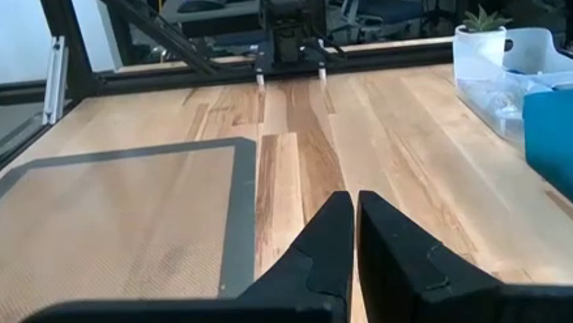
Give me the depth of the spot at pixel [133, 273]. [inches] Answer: Approximately 13.7 in.
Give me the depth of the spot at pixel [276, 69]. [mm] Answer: Approximately 734 mm.
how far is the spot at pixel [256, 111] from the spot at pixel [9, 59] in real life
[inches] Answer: ~114.3 in
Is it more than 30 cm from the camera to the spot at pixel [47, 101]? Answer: Yes.
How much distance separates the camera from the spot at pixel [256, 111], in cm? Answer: 62.9 cm, roughly.
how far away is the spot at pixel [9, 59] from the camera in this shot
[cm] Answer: The depth is 284.7 cm.
